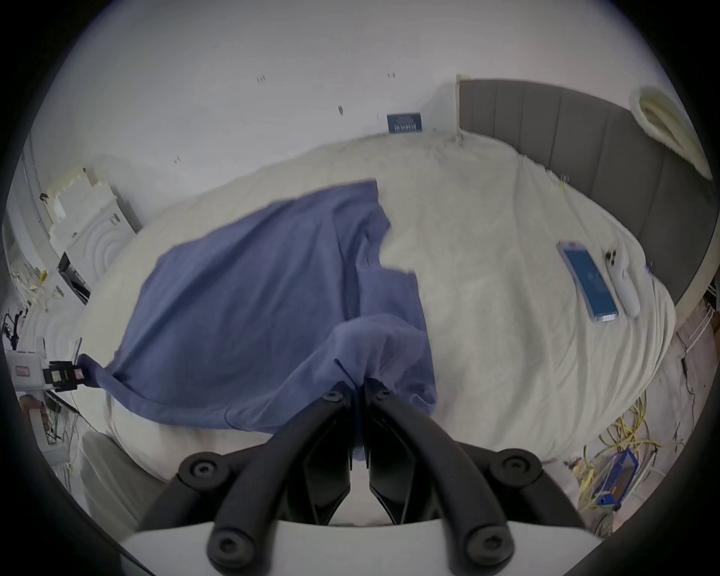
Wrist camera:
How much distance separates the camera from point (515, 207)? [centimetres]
32.2 cm.

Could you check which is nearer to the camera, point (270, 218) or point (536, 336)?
Point (536, 336).

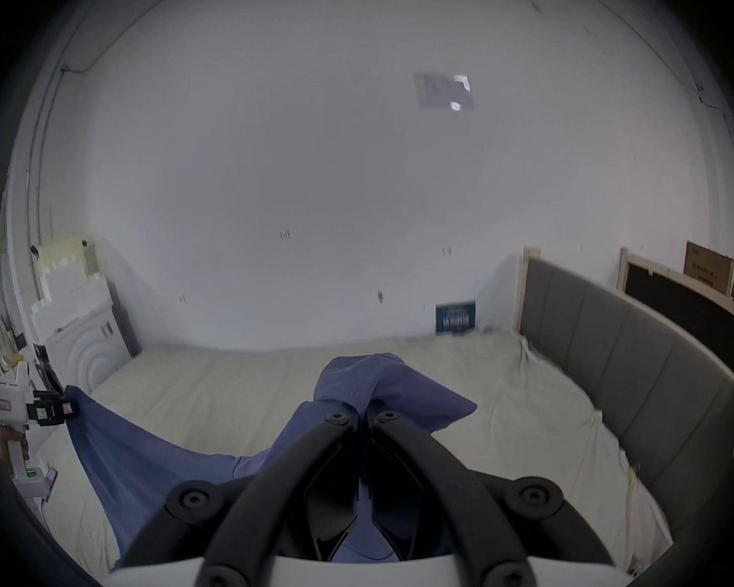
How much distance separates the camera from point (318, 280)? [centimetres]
92.5 cm.

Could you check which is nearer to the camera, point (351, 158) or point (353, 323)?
Point (351, 158).

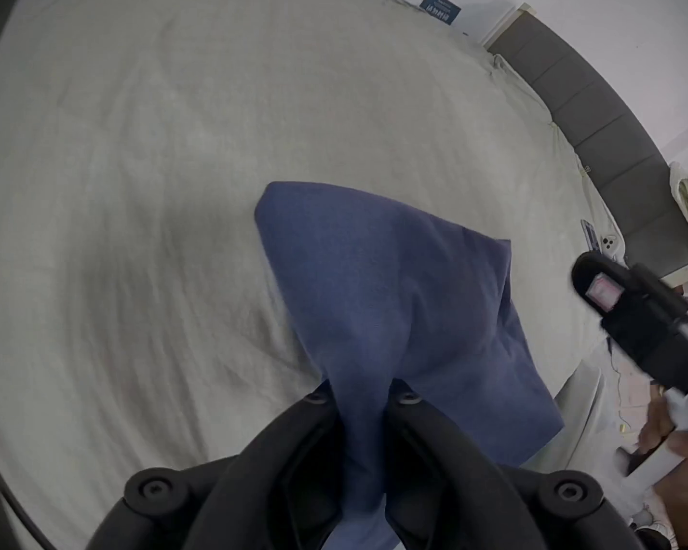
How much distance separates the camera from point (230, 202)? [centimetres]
16.7 cm.

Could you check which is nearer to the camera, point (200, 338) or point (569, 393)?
Point (200, 338).

